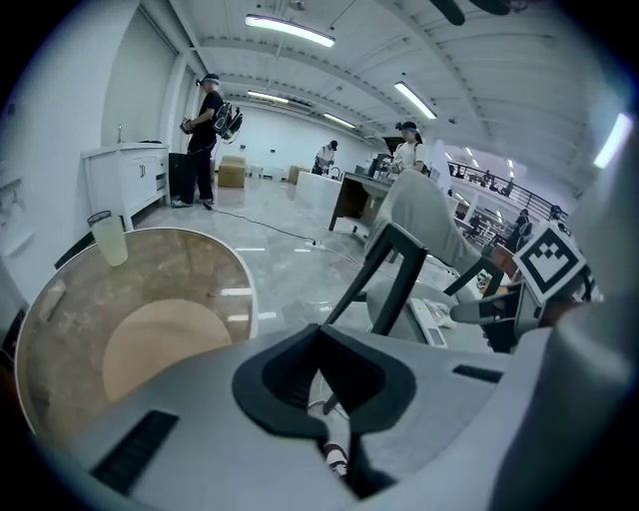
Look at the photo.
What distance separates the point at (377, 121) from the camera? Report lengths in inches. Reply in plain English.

Seen from the camera, the point at (377, 121) lies at a depth of 151.7 in.

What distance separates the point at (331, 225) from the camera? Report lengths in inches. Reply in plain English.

Seen from the camera, the point at (331, 225) lies at a depth of 76.4 in.

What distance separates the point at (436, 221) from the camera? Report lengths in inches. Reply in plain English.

Seen from the camera, the point at (436, 221) lies at a depth of 19.4 in.

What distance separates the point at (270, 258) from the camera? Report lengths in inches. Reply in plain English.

Seen from the camera, the point at (270, 258) lies at a depth of 45.0 in.

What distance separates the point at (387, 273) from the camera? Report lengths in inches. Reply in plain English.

Seen from the camera, the point at (387, 273) lies at a depth of 55.7 in.

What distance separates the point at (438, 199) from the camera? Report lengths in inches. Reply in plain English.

Seen from the camera, the point at (438, 199) lies at a depth of 18.7 in.

